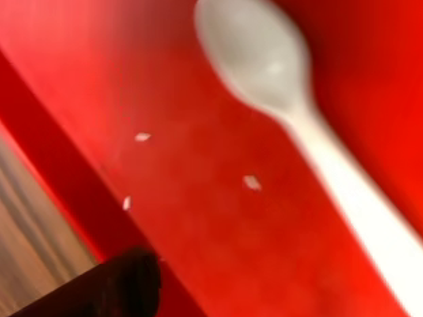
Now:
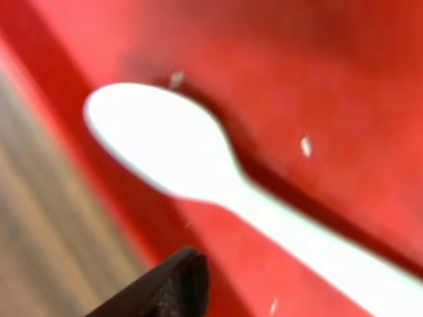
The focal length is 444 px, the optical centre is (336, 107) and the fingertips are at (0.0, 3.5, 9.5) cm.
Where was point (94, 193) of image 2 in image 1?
[78, 241]
